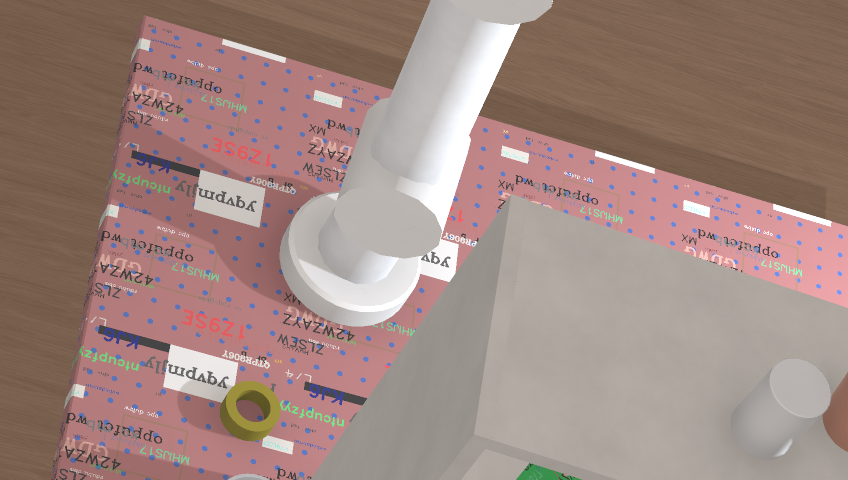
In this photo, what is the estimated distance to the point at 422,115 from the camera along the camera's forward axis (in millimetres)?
2585

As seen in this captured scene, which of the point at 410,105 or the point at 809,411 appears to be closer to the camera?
the point at 809,411

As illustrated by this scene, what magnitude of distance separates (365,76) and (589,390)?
1908mm

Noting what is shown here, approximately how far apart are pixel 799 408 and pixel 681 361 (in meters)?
0.111

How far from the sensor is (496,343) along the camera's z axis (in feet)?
7.312

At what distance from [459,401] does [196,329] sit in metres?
0.552

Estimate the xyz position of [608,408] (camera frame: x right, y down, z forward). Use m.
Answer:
(0.134, 0.123, 2.234)

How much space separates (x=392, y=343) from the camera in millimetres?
2819

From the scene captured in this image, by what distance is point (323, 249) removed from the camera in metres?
2.793

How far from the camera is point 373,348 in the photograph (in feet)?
9.217

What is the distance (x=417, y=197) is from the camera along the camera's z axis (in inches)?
104.31

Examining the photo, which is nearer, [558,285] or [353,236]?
[558,285]

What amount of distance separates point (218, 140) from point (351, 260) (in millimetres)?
196

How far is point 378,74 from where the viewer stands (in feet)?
13.501

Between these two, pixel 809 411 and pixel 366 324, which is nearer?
pixel 809 411

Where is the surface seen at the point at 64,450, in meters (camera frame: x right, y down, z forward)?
(-0.309, 0.181, 2.644)

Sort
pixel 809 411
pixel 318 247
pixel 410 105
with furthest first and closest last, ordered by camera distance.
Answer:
pixel 318 247 → pixel 410 105 → pixel 809 411

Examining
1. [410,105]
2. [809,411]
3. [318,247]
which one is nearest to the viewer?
[809,411]

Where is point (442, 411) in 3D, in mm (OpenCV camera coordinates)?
(14, 128, 2295)

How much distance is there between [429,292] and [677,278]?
0.576 metres

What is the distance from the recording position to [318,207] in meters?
2.826

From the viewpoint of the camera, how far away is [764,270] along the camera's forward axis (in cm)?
301.7

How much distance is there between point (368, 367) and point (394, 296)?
6.9cm
